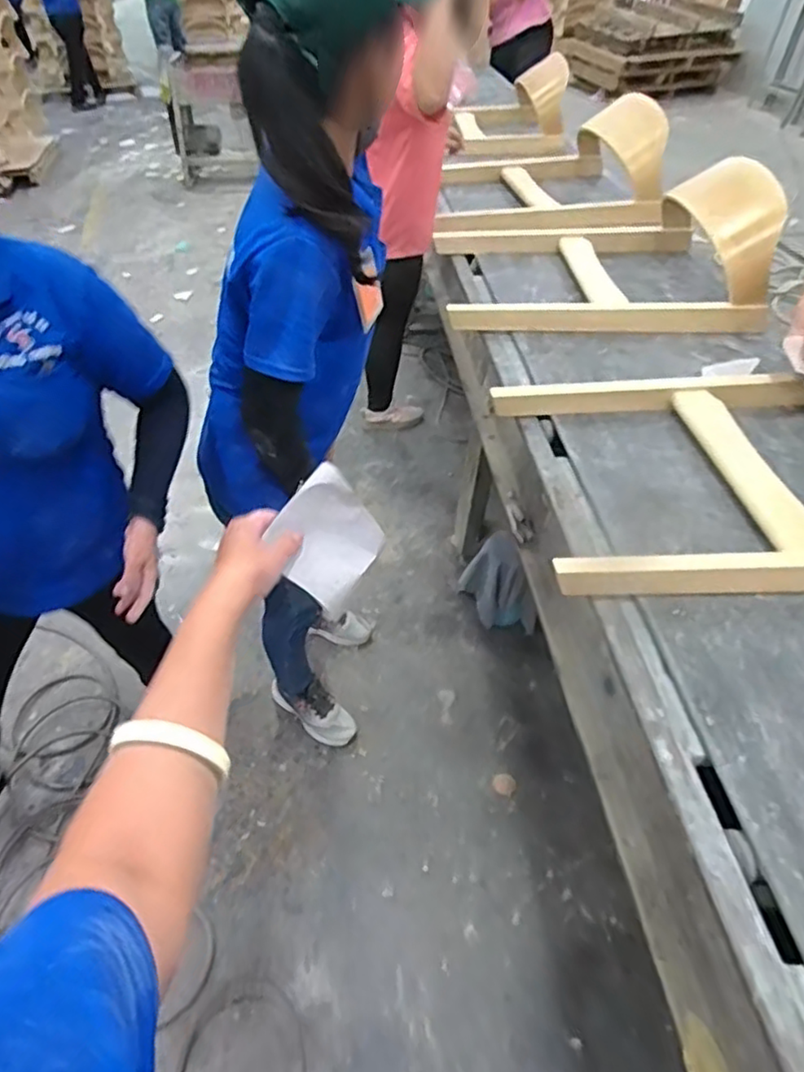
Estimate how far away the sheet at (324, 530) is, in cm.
63.8
